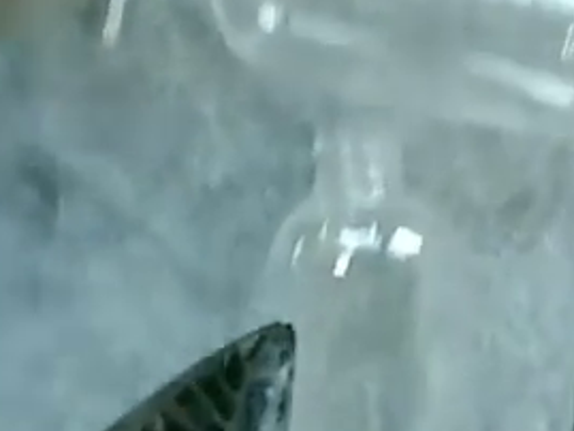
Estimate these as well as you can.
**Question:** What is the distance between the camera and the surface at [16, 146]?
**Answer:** 226 mm

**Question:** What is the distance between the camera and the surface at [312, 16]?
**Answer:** 234 mm

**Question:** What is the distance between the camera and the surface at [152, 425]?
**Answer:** 106 mm

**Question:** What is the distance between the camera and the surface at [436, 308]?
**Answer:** 225 mm

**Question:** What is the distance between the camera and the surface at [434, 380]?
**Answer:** 223 mm

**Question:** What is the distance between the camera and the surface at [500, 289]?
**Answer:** 227 mm

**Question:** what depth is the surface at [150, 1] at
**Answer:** 233 mm

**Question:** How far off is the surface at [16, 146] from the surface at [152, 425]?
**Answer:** 134 mm

